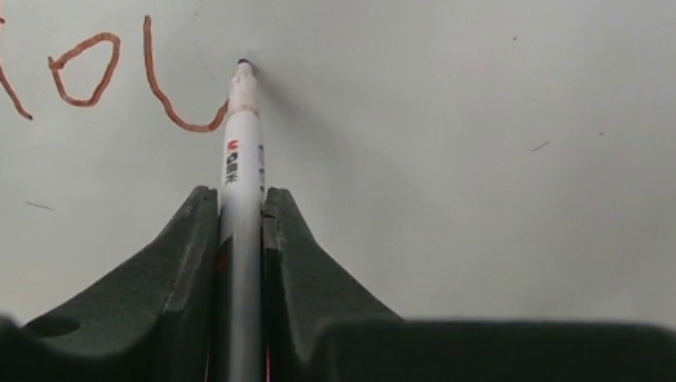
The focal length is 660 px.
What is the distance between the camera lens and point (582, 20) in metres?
0.17

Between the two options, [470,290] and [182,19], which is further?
[470,290]

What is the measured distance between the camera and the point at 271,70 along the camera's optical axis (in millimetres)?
193

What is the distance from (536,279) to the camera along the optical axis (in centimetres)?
23.7

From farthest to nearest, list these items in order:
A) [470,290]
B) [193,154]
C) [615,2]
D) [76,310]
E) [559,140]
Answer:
1. [470,290]
2. [193,154]
3. [559,140]
4. [615,2]
5. [76,310]

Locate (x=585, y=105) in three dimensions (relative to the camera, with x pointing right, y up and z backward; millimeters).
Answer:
(68, 24, -188)

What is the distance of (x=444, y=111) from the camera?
195mm

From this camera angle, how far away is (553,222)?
0.22 meters

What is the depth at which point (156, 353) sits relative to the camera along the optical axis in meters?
0.07

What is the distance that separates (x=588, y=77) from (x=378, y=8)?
5.9cm

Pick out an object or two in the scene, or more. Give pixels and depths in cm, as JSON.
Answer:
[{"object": "white marker", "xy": [240, 159], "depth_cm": 15.0}]

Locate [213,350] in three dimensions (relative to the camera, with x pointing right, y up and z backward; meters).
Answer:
(-0.020, -0.025, -0.108)

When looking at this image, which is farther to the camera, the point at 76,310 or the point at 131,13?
the point at 131,13

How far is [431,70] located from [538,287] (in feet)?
0.31

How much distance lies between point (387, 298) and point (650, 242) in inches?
3.53

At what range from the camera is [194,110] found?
20.6 cm

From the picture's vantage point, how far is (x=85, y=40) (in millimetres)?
194

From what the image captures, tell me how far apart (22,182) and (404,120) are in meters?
0.14
